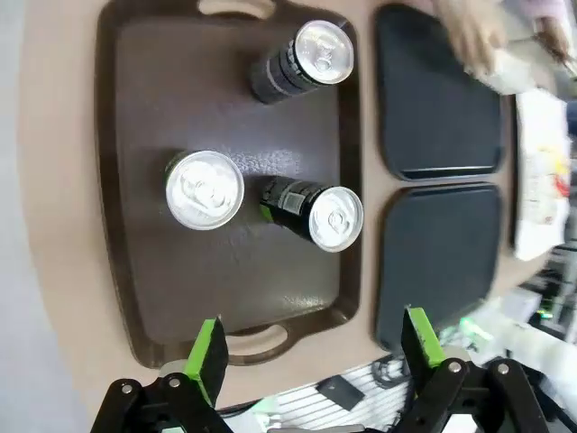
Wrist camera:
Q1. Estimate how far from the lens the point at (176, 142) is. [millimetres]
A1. around 304 mm

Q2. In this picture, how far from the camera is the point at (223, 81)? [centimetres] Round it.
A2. around 31 cm

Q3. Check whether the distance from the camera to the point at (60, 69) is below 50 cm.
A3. yes

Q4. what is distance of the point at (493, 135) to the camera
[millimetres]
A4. around 534 mm

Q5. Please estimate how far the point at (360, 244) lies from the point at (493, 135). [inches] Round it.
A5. around 15 in

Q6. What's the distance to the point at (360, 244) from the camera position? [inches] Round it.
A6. around 16 in

